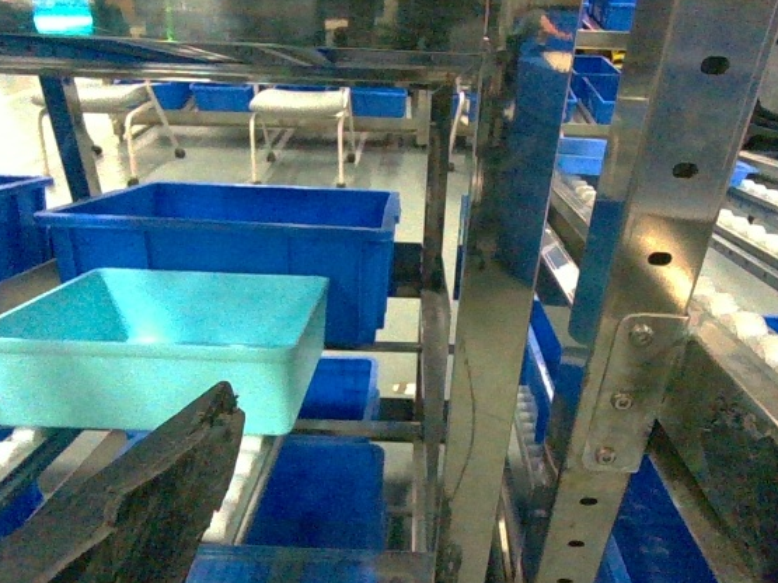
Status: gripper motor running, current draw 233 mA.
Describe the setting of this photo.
It looks like an industrial or warehouse workspace with metal racks and roller tracks.
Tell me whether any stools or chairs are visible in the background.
Yes, there are pale-seated ones with metal legs in the background.
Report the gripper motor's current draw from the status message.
The gripper motor is drawing 233 mA.
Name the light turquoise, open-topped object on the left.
A plastic bin
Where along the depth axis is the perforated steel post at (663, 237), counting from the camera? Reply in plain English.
Roughly 294 mm.
